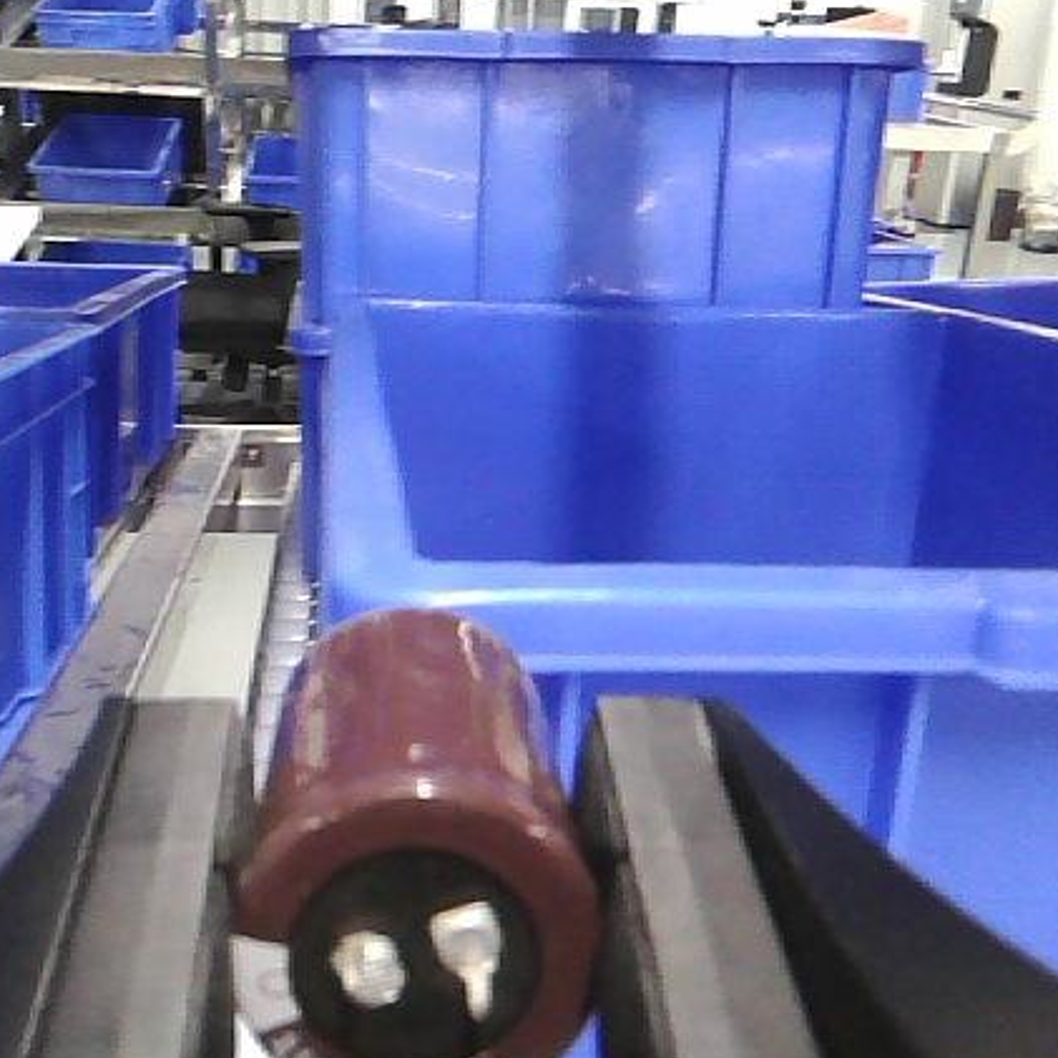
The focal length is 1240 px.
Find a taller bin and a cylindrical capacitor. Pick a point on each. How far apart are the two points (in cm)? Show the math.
Taller bin: pixel (601, 164), depth ≈ 68.7 cm
Cylindrical capacitor: pixel (413, 755), depth ≈ 9.6 cm
Offset across the image ≈ 21.0 cm
Depth offset = 68.7 − 9.6 = 59.1 cm
Straight-line distance = √(offset across the image² + depth offset²) = √(21.0² + 59.1²) = 62.7 cm
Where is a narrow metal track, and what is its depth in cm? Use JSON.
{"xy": [167, 559], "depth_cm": 75.5}
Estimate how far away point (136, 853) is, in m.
0.090
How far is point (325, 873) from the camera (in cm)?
9.2
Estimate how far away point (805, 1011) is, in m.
0.077
